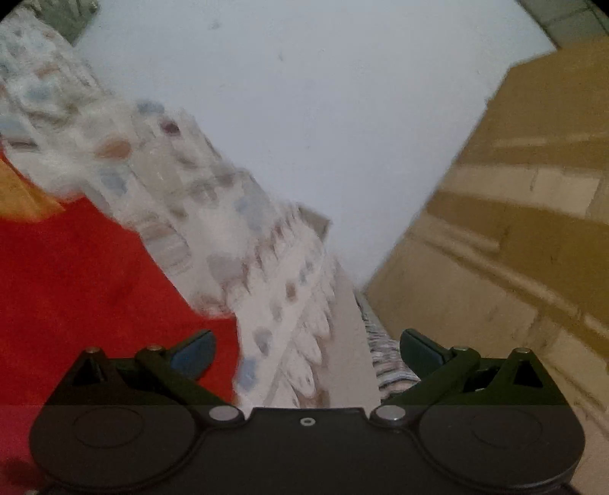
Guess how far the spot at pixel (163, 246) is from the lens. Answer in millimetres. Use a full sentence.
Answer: In camera coordinates, the spot at pixel (163, 246) has a depth of 260 mm.
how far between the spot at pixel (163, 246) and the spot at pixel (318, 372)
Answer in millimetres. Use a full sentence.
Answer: The Euclidean distance from the spot at pixel (163, 246) to the spot at pixel (318, 372) measures 195 mm.
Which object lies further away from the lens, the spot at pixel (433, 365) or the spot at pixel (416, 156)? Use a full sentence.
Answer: For the spot at pixel (433, 365) versus the spot at pixel (416, 156), the deeper object is the spot at pixel (416, 156).
